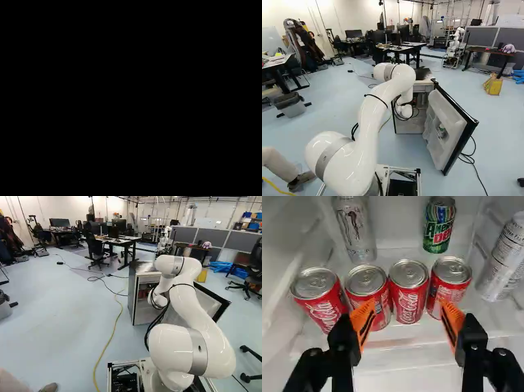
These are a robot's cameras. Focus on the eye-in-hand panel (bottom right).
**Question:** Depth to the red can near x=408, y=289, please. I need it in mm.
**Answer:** About 208 millimetres.

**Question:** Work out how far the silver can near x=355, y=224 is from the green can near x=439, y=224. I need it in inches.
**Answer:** About 6.7 inches.

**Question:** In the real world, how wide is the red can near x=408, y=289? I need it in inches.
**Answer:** About 2.0 inches.

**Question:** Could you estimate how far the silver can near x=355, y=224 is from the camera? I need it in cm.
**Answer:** About 29.3 centimetres.

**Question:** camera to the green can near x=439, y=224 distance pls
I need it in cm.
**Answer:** About 33.9 centimetres.

